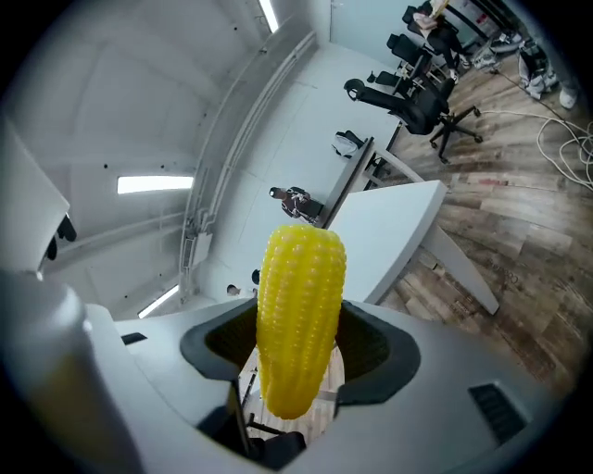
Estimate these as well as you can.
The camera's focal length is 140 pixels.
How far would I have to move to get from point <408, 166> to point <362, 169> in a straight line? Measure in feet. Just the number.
4.4
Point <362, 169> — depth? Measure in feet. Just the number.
3.1
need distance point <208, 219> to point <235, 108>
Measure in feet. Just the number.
9.1
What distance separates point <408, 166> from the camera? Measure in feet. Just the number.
5.2
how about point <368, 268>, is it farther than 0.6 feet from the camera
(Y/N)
Y
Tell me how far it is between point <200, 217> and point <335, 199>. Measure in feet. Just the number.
10.8
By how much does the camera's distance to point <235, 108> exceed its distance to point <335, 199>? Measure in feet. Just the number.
4.5
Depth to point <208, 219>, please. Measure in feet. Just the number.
10.2
